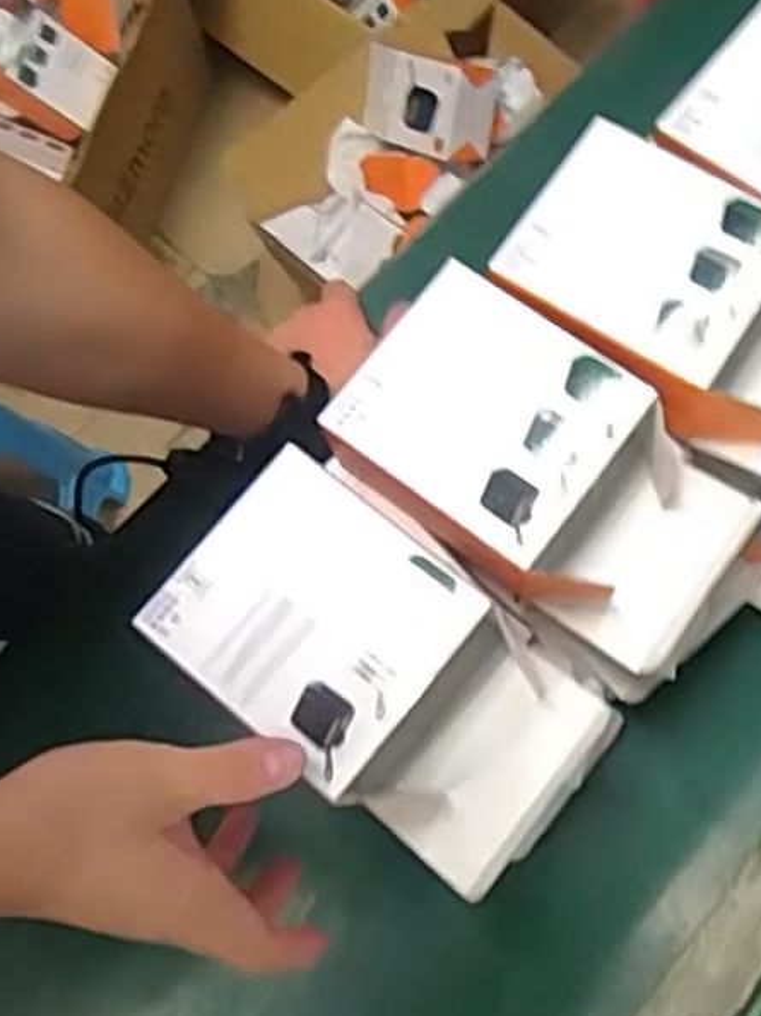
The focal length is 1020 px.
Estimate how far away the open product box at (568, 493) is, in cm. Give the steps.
Edge pixels: (381, 338), (704, 605)
Actual span ~ 18.6 cm
Span in the image = sqrt((704 - 381)**2 + (605 - 338)**2) = 419 px
Depth = focal length * actual span / span in the image = 1020 * 18.6 / 419 = 45.3 cm
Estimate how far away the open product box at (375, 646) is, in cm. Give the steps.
Edge pixels: (212, 526), (550, 825)
Actual span ~ 18.9 cm
Span in the image = sqrt((550 - 212)**2 + (825 - 526)**2) = 451 px
Depth = focal length * actual span / span in the image = 1020 * 18.9 / 451 = 42.7 cm
